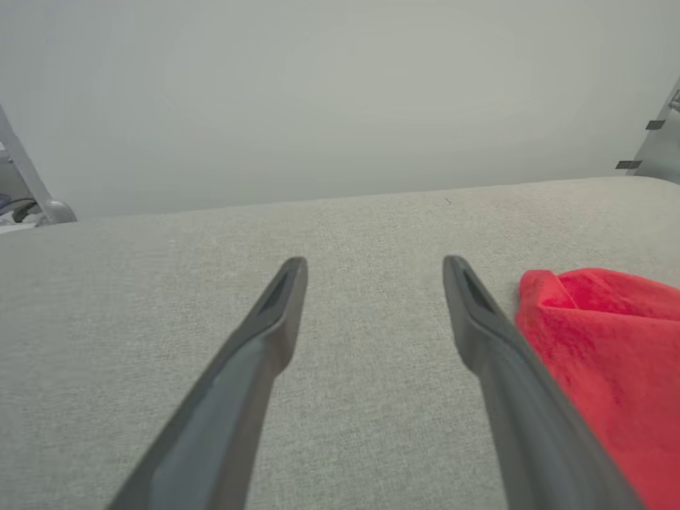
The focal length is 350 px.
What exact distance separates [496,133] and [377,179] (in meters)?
0.242

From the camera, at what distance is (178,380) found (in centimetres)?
24.3

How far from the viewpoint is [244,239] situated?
1.188 ft

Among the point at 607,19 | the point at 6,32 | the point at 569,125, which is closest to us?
the point at 6,32

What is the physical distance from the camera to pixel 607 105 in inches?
24.12

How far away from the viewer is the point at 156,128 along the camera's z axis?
22.38 inches

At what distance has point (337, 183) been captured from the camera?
2.201 feet

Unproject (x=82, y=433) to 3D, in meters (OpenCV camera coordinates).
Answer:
(-0.157, 0.109, 0.217)

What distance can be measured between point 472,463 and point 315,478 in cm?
9.3

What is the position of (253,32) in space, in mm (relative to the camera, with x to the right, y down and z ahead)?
(-124, -319, 488)

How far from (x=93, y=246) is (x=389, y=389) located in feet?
1.063

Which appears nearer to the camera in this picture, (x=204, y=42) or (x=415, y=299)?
(x=415, y=299)

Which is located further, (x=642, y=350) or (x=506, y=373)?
(x=642, y=350)

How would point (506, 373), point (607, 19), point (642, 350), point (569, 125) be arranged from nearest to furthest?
point (506, 373) → point (642, 350) → point (607, 19) → point (569, 125)

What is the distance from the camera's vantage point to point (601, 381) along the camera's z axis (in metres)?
0.212

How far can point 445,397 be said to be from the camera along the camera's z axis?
0.232 meters

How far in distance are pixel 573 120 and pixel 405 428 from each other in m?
0.689

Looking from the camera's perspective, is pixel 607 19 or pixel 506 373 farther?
pixel 607 19

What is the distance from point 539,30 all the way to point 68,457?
29.17 inches

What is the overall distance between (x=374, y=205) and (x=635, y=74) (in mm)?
587

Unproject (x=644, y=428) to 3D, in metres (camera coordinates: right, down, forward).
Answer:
(0.182, 0.104, 0.191)

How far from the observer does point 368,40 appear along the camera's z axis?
1.661 ft

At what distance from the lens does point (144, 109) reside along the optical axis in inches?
21.49
